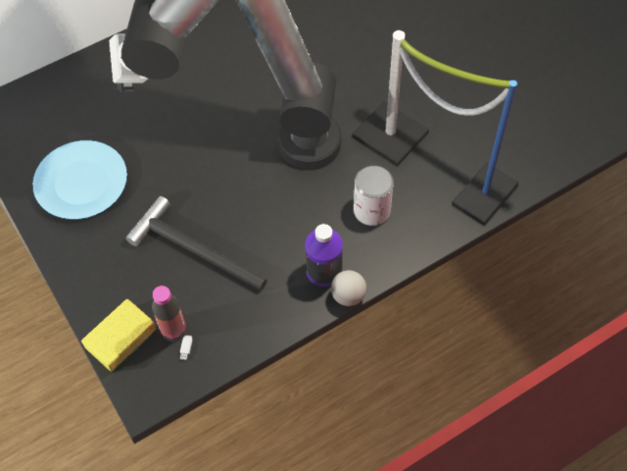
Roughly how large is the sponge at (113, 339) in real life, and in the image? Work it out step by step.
True span ≈ 11.6 cm
Endpoints: (95, 357), (142, 313)
Apparent span = √((142 − 95)² + (357 − 313)²) = 64 px
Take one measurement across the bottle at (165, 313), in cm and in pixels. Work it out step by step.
True span ≈ 4.4 cm
Endpoints: (156, 317), (180, 309)
Apparent span = √((180 − 156)² + (317 − 309)²) = 25 px
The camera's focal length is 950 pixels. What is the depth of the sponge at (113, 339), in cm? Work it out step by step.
Depth = focal length × true span / apparent span = 950 × 11.6 / 64 = 172.2 cm
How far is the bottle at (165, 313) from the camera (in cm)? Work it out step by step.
Depth = focal length × true span / apparent span = 950 × 4.4 / 25 = 167.2 cm
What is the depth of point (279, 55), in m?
1.703
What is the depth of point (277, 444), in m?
2.491
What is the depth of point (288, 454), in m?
2.476
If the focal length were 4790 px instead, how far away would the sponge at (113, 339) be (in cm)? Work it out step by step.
Depth = focal length × true span / apparent span = 4790 × 11.6 / 64 = 868.2 cm
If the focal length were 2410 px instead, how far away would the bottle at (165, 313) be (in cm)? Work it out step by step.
Depth = focal length × true span / apparent span = 2410 × 4.4 / 25 = 424.2 cm
